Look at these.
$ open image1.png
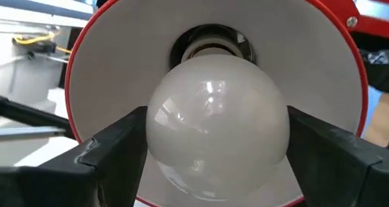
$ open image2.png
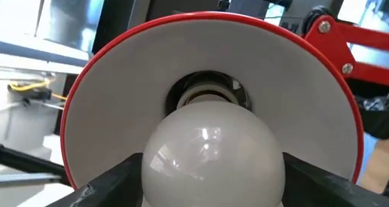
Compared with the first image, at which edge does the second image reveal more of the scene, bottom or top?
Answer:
top
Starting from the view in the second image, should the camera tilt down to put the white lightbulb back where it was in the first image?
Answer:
yes
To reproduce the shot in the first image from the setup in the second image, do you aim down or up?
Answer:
down
